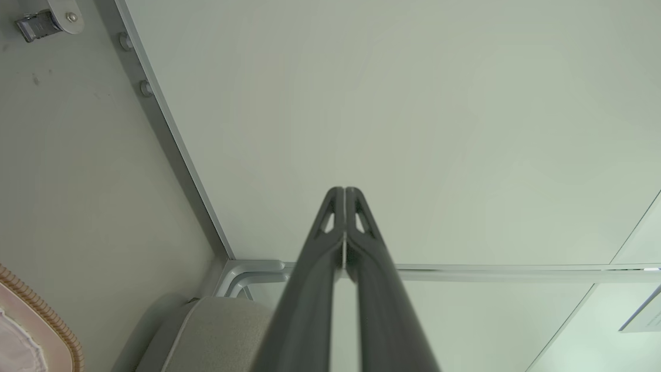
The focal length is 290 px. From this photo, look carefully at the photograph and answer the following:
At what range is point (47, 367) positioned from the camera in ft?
1.106

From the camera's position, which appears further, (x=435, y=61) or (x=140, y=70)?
(x=140, y=70)

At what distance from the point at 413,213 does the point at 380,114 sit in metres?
0.281

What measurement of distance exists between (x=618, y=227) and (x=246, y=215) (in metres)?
0.941

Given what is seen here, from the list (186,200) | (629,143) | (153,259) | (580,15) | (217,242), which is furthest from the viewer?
(217,242)

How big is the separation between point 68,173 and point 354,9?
0.555 metres

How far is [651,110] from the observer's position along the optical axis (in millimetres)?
486

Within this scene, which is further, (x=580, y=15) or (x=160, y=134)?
(x=160, y=134)

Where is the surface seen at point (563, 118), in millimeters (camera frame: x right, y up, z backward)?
(444, 128, -520)

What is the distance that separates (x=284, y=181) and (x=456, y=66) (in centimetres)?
43.7

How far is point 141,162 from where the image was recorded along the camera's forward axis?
0.633m

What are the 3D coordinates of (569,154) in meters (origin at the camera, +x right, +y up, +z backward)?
(0.490, 0.066, -0.561)

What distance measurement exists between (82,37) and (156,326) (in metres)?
0.628

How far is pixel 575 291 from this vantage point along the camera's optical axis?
811 mm

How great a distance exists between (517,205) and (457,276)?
29.2 centimetres

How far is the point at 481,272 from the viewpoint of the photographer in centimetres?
81.7

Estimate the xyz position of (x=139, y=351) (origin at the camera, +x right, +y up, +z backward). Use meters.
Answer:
(-0.418, -0.364, -0.620)

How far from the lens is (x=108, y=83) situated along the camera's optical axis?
55.0 centimetres

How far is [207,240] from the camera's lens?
2.944ft

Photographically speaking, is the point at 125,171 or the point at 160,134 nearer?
the point at 125,171

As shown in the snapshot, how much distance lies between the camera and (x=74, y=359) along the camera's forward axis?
1.114 feet

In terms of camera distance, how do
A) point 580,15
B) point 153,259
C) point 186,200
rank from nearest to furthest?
point 580,15 < point 153,259 < point 186,200

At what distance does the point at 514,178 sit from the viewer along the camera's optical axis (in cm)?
61.2
